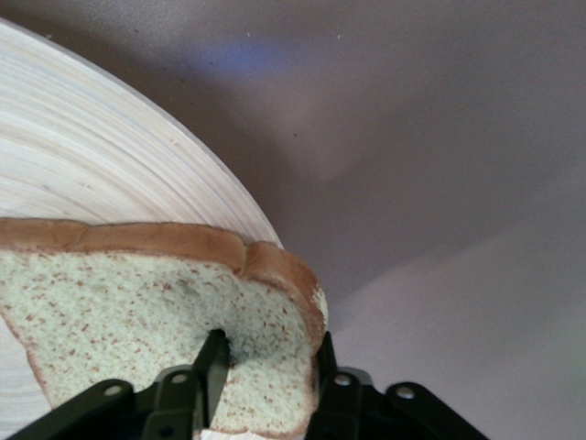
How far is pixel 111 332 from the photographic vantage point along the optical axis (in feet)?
0.475

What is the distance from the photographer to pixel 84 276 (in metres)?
0.131

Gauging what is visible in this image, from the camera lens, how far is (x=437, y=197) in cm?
18.0

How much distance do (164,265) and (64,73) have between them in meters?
0.068

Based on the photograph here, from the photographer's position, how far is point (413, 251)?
0.634 ft

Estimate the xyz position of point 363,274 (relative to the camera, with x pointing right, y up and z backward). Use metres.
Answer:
(0.038, -0.029, -0.196)

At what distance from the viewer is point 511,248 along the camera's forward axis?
200 mm

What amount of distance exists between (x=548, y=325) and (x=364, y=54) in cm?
21.5

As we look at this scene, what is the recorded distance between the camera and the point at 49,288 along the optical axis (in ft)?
0.444

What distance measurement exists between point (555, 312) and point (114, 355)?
0.848ft

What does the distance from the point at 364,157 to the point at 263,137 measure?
1.90 inches

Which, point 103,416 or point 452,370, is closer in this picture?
point 103,416

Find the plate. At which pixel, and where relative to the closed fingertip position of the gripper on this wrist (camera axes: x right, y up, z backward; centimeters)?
[102, 156], offset (-5.6, 8.2, 4.2)

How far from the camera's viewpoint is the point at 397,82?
0.153m

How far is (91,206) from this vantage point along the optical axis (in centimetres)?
13.5

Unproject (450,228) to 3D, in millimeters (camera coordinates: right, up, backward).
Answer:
(83, -4, -189)

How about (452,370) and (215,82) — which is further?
(452,370)

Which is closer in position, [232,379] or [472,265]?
[232,379]

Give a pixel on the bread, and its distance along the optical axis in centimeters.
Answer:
[165, 316], 13.8 centimeters
